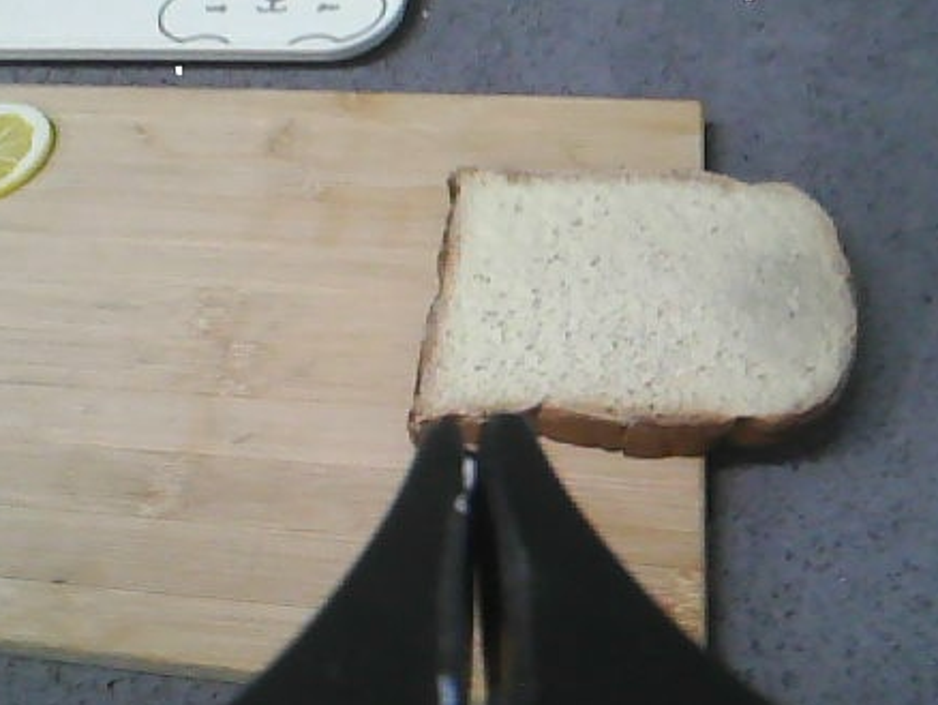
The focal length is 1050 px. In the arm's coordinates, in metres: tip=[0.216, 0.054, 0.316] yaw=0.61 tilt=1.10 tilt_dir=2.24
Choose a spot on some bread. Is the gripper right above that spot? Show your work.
Bread: pixel (660, 313)
Spot straight below the gripper: below the picture
Gap right in the picture ≈ 0.036 m
Gap up in the picture ≈ 0.152 m
Picture right, in the arm's axes = (cos(yaw), sin(yaw)) = (cos(0.61), sin(0.61)) = (0.820, 0.573)
Picture up, in the arm's axes = (-sin(yaw), cos(yaw)) = (-0.573, 0.820)
Move = gap right × picture right + gap up × picture up = 0.036 × (0.820, 0.573) + 0.152 × (-0.573, 0.820) = (-0.058, 0.145) m
Goal = tip + move = (0.216, 0.054) + (-0.058, 0.145) = (0.158, 0.199) m
Distance to move = √((-0.058)² + 0.145²) = 0.156 m
Lined up (within 0.02 m)? 0.156 ≥ 0.02, so no
